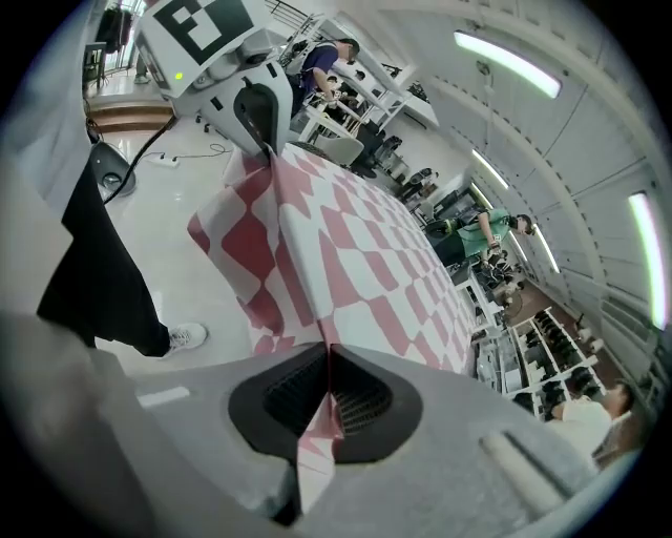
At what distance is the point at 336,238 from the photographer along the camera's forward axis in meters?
0.230

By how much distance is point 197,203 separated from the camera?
2.953 ft

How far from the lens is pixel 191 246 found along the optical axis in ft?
2.501

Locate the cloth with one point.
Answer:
[345, 252]

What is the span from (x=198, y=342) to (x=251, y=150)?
0.847 metres

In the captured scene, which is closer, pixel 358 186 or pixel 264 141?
pixel 264 141

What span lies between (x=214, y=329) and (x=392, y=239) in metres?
0.886

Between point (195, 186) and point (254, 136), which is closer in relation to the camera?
point (254, 136)

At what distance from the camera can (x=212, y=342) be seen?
2.018ft

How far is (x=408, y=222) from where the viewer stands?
0.596 metres

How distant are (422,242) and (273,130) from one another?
602 millimetres

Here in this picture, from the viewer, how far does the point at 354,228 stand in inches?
11.07

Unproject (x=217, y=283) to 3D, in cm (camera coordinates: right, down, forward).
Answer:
(-66.0, 10.7, 77.5)

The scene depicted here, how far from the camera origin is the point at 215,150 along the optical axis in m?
1.190

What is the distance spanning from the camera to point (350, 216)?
0.982 feet

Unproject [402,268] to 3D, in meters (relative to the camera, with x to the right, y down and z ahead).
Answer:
(0.142, 0.009, 0.313)

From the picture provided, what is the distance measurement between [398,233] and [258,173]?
37.9 cm

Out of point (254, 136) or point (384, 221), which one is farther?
point (384, 221)
